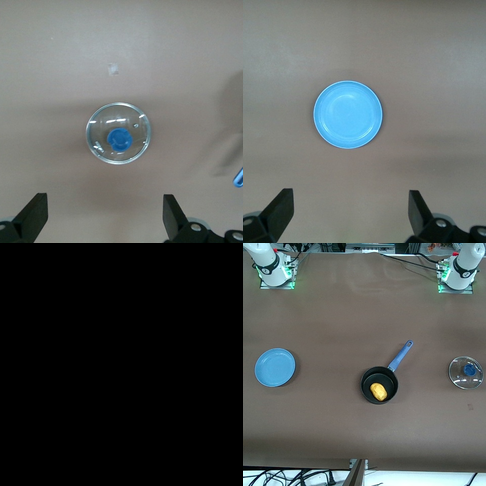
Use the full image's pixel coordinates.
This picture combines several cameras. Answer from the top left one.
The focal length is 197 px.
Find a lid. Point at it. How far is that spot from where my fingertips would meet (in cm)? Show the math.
Where the fingertips would meet: at (106, 197), depth ≈ 16.4 cm
Lid: at (118, 133), depth ≈ 47.9 cm
Ahead = object depth − fingertip depth = 47.9 − 16.4 = 31.5 cm
Right of the fingertips ≈ 1.0 cm
Down from the fingertips ≈ -3.9 cm
Total distance = √(ahead² + right² + down²) = √(31.5² + 1.0² + (-3.9)²) = 31.8 cm
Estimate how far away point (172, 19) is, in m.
0.467
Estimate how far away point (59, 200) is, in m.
0.571
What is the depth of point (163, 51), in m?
0.485
